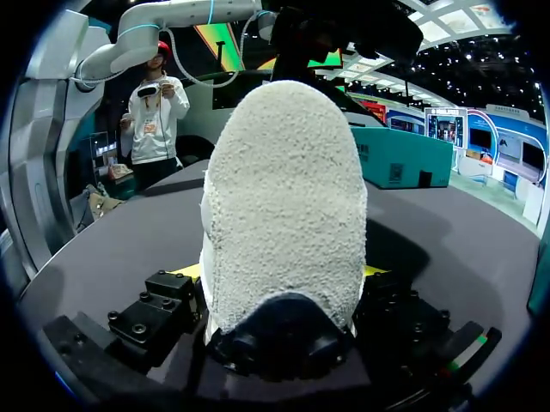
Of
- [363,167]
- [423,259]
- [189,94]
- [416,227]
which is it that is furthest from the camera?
[189,94]

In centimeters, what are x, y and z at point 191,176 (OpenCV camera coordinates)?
(-28.7, -6.9, 54.7)

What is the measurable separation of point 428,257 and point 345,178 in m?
0.173

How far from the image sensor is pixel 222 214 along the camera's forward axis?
6.3cm

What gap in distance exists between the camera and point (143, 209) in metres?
0.293

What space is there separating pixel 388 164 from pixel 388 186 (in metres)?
0.052

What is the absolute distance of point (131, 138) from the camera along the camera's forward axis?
3.319 feet

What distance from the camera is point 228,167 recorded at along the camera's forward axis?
65mm

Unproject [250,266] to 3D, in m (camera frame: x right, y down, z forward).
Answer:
(-0.010, 0.024, 0.059)

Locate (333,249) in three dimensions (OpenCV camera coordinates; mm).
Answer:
(19, 18, 60)

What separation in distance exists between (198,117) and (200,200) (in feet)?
8.173

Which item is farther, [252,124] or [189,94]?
[189,94]

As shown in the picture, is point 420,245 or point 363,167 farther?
point 363,167

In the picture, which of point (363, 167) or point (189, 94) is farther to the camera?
point (189, 94)

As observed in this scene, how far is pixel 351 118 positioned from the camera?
7.860 ft

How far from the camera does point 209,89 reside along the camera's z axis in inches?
85.54

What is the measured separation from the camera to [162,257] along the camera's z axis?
16.1 cm

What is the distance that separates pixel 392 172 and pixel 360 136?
15.1cm

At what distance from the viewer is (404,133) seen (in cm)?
32.5

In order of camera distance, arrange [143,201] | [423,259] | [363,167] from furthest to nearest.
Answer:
[363,167] > [143,201] > [423,259]

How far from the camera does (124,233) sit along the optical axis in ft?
0.659

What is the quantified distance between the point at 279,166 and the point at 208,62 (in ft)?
11.257

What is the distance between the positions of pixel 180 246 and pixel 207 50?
3.499 m
